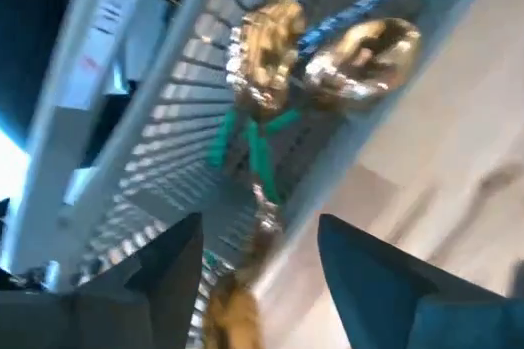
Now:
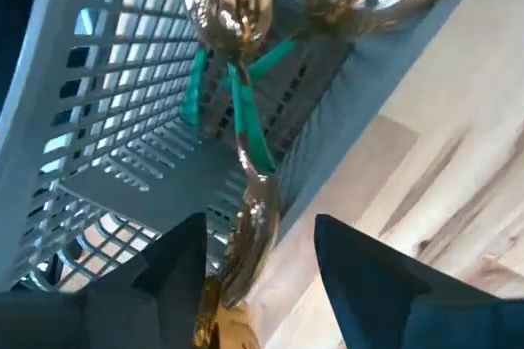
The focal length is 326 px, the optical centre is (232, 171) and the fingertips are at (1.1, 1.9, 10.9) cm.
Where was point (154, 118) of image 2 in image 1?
[188, 157]
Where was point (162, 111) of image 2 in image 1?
[194, 152]
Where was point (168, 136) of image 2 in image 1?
[195, 173]
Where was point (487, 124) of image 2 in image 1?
[451, 182]
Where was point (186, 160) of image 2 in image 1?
[209, 192]
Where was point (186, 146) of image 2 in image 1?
[209, 181]
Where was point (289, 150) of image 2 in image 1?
[291, 191]
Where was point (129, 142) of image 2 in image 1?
[167, 174]
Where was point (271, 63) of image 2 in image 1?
[282, 123]
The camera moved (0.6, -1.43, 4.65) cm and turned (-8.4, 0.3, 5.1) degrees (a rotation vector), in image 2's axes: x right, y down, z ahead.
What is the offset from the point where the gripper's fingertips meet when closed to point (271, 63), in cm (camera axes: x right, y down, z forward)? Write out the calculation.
Match in image 1: (282, 123)
Lens distortion: small
With the camera's turn undone = (282, 123) rotated by (8.4, -0.3, -5.1) degrees = (275, 68)
Shift in y = 68 - 63 = 5 px, too small to triangulate
Depth: about 21.6 cm
Right of the camera = (x - centre x) * depth / focal length = (271 - 232) * 21.6 / 326 = 2.6 cm
Down from the camera = (y - centre y) * depth / focal length = (63 - 171) * 21.6 / 326 = -7.2 cm
From the fingertips = (right, down, depth) - fingertips = (2.6, -7.2, 21.6) - (1.1, 1.9, 10.9) = (1.5, -9.1, 10.7) cm
If I closed now, would that point be between the fingertips? no
